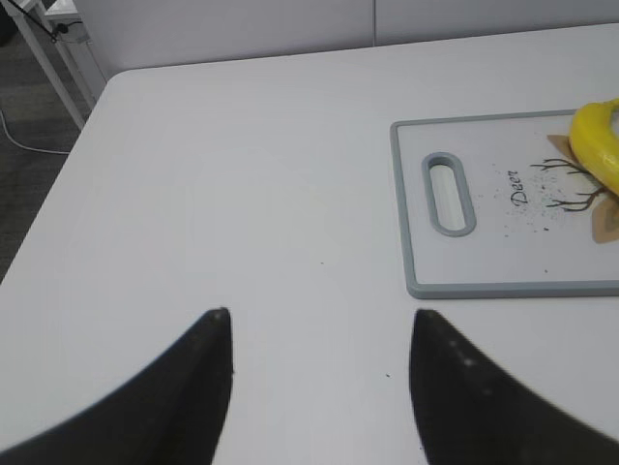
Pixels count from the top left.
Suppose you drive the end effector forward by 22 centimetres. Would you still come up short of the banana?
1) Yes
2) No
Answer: 1) Yes
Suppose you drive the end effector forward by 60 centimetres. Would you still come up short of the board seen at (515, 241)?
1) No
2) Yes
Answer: 1) No
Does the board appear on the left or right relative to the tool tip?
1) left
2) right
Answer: 2) right
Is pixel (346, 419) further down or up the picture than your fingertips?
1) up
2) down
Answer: 2) down
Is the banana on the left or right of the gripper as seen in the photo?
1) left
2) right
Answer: 2) right
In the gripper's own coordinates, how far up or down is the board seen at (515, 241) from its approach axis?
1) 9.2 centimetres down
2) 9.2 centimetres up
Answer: 1) 9.2 centimetres down
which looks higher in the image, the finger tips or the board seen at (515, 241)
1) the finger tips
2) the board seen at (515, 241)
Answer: 2) the board seen at (515, 241)
